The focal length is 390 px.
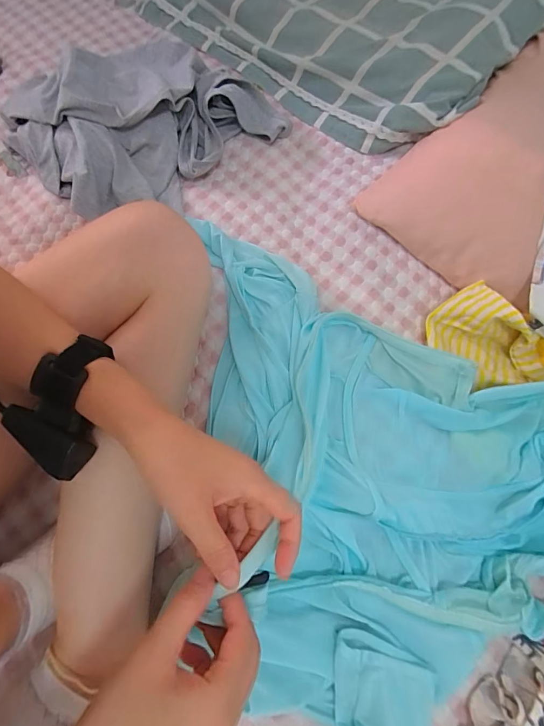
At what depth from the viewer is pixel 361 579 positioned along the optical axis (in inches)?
14.11

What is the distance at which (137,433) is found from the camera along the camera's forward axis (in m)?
0.26

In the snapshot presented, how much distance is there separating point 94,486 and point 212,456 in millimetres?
125

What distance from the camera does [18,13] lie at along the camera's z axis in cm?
52.1

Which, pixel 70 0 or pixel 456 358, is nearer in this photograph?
pixel 456 358

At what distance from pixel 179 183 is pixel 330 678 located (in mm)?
511

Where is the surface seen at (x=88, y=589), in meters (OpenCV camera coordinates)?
(-0.144, 0.171, 0.313)

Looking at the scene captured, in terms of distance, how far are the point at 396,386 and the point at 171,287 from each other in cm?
24.3

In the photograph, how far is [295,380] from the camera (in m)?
0.40

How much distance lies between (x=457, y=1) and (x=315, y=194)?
0.32 meters

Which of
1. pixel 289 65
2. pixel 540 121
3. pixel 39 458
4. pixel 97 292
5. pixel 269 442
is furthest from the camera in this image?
pixel 289 65

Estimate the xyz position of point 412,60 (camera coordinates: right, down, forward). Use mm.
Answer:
(176, -386, 459)

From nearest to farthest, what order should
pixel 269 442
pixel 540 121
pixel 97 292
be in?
pixel 97 292 < pixel 269 442 < pixel 540 121

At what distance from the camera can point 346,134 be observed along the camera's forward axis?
0.49 meters

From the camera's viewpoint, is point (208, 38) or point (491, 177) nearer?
point (491, 177)

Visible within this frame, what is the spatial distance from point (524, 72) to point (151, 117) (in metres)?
0.46

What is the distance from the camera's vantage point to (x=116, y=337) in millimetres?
317

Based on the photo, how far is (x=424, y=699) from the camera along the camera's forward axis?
0.34 m

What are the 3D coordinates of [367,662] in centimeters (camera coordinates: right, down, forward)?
(7.2, 22.9, 34.2)

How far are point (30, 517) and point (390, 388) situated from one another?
0.38 m

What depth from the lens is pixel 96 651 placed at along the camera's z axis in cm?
30.4

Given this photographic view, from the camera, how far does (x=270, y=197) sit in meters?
0.47
